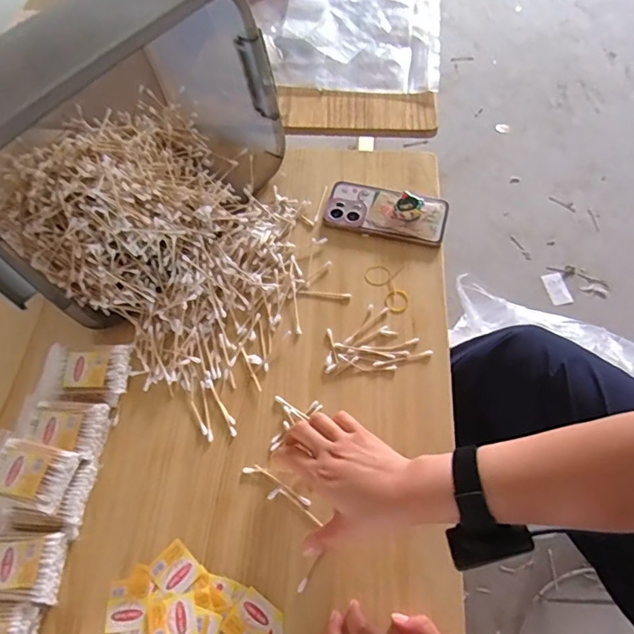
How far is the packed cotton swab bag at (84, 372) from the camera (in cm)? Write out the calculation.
Edges: (40, 376), (129, 376)
Actual size across the view ≈ 9.9 cm
Apparent size = 129 - 40 = 89 px
Focal length ≈ 500 px
Depth = focal length * actual size / apparent size = 500 * 9.9 / 89 = 55.6 cm
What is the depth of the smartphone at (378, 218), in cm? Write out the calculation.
Edges: (326, 202), (445, 225)
Actual size across the view ≈ 16.5 cm
Apparent size = sqrt((445 - 326)^2 + (225 - 202)^2) = 121 px
Depth = focal length * actual size / apparent size = 500 * 16.5 / 121 = 68.2 cm
